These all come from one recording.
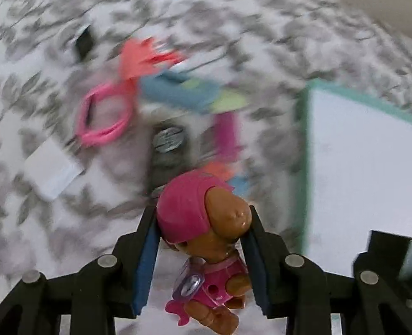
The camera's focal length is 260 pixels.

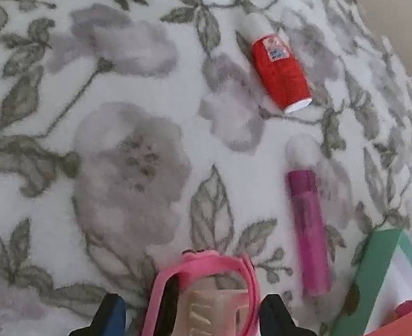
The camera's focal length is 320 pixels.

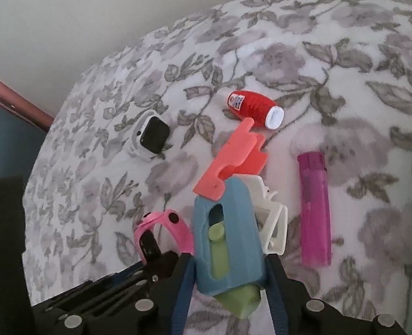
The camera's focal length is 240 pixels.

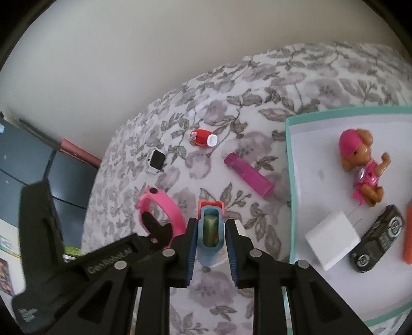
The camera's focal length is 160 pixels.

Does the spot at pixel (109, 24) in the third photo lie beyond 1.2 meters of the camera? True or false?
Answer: False.
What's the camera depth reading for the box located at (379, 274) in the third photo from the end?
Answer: The box located at (379, 274) in the third photo from the end lies at roughly 0.189 meters from the camera.
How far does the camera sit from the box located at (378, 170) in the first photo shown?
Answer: The depth at the box located at (378, 170) in the first photo shown is 0.252 meters.
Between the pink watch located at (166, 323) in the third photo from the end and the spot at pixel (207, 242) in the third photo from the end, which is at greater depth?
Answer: Between the pink watch located at (166, 323) in the third photo from the end and the spot at pixel (207, 242) in the third photo from the end, the more distant from the lens is the spot at pixel (207, 242) in the third photo from the end.
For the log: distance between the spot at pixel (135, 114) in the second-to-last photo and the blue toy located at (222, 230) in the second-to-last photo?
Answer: Measured in 3D, the distance from the spot at pixel (135, 114) in the second-to-last photo to the blue toy located at (222, 230) in the second-to-last photo is 0.274 meters.
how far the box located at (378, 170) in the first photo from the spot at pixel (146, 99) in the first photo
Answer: The 3D distance between the box located at (378, 170) in the first photo and the spot at pixel (146, 99) in the first photo comes to 0.265 meters.
